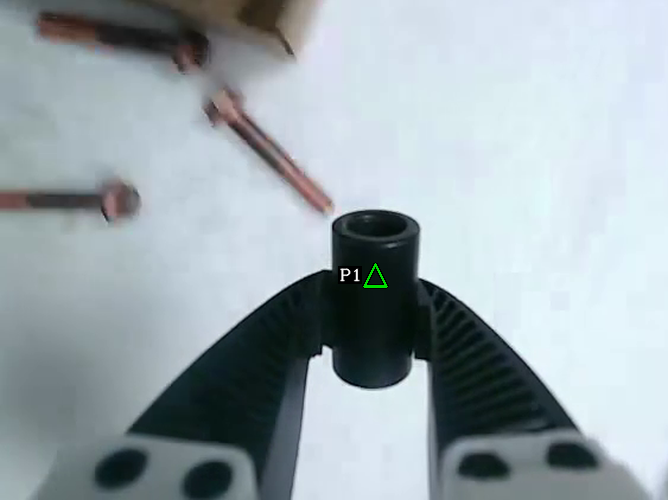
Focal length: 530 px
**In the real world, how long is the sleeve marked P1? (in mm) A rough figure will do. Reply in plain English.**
I'd put the sleeve marked P1 at 44 millimetres.

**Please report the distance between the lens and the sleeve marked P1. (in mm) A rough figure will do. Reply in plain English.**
121 millimetres, roughly.

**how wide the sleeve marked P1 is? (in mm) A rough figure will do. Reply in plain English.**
It's about 22 millimetres across.

